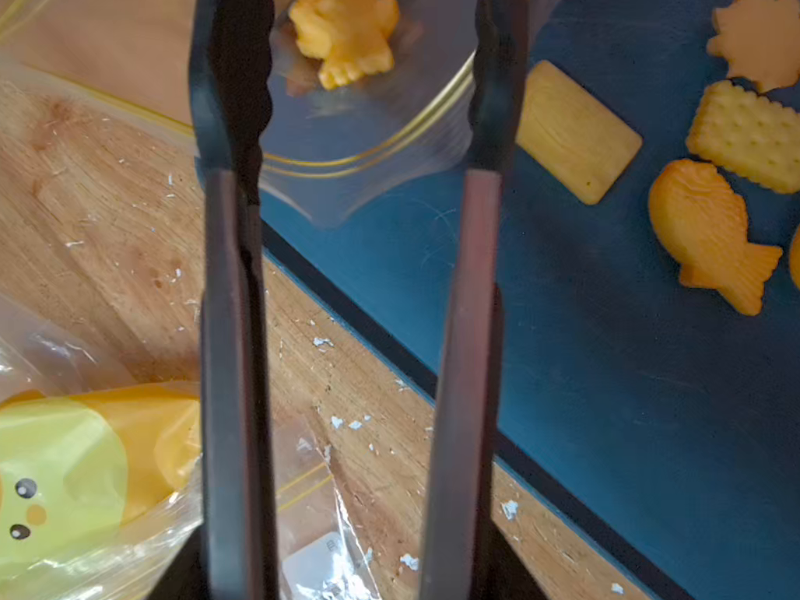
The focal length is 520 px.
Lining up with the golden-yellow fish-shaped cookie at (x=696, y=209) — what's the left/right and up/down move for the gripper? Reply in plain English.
Lining up the fingers on the golden-yellow fish-shaped cookie at (x=696, y=209) means moving them 0.140 meters to the right and 0.008 meters up.

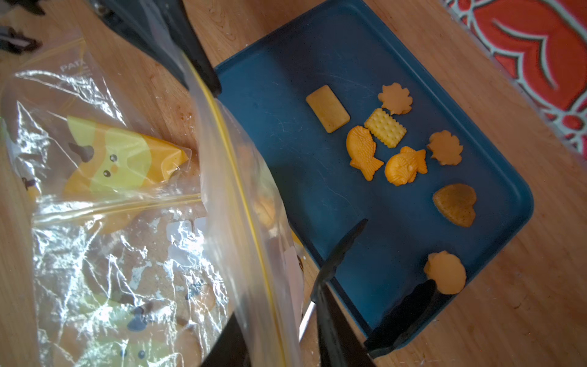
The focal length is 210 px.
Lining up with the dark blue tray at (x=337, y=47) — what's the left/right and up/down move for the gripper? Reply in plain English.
Lining up the fingers on the dark blue tray means moving them 0.071 meters to the right and 0.114 meters up.

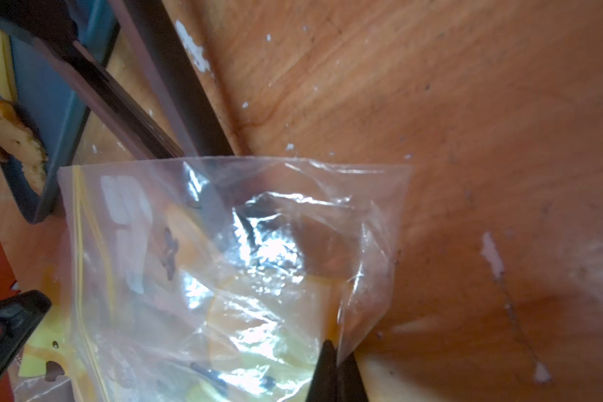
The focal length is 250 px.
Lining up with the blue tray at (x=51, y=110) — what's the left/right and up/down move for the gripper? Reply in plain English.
Lining up the fingers on the blue tray means moving them 0.231 meters to the left and 0.069 meters up.

